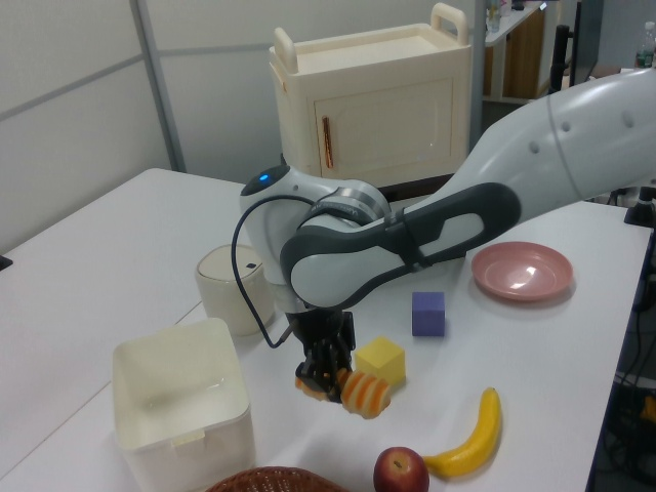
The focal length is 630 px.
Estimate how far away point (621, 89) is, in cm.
56.1
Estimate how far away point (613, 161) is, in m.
0.565
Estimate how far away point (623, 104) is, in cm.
55.4
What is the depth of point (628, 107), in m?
0.552
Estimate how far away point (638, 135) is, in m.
0.551
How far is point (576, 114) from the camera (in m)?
0.571
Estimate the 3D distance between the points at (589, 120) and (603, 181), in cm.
6.0
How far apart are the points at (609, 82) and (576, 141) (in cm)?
6.4
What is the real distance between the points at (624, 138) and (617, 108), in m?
0.028
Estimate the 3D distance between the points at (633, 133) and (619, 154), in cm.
2.1
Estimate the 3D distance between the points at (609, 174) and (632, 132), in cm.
4.3
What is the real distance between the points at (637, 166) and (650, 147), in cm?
2.1
